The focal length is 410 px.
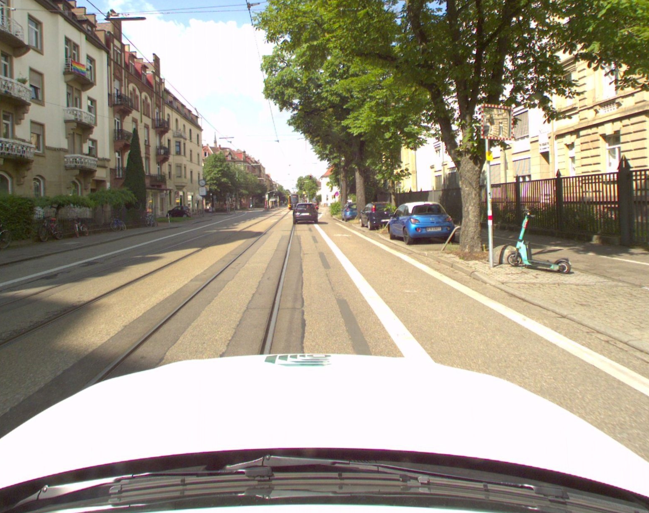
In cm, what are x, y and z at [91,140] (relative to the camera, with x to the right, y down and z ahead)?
(-2006, -970, 3244)

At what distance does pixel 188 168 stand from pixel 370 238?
52.3 metres

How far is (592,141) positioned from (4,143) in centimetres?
3068

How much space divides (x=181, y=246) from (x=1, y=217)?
6951 millimetres

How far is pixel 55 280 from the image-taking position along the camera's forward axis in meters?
8.48

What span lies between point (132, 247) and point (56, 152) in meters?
18.3

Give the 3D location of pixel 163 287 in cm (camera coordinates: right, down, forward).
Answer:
(-301, 56, 746)

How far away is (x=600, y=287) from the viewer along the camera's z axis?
23.8 feet

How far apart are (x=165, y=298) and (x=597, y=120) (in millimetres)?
21319

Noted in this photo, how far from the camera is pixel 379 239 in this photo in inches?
671

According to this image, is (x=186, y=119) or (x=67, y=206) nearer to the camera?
(x=67, y=206)

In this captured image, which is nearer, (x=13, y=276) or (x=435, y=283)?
(x=435, y=283)

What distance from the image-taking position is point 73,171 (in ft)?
92.0

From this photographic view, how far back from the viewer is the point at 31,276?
9247mm

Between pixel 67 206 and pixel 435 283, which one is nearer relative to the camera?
pixel 435 283

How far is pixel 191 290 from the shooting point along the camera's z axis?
7207 millimetres

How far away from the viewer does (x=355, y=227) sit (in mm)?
25907

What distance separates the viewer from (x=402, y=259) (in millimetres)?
10929

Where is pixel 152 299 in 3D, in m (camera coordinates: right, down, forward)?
(-2.82, 0.68, 6.57)

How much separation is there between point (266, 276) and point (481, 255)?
5376 millimetres

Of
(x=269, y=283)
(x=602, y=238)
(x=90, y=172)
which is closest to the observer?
(x=269, y=283)

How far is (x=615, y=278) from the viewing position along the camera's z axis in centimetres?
788

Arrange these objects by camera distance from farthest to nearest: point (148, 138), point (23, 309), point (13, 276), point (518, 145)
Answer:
point (148, 138) → point (518, 145) → point (13, 276) → point (23, 309)
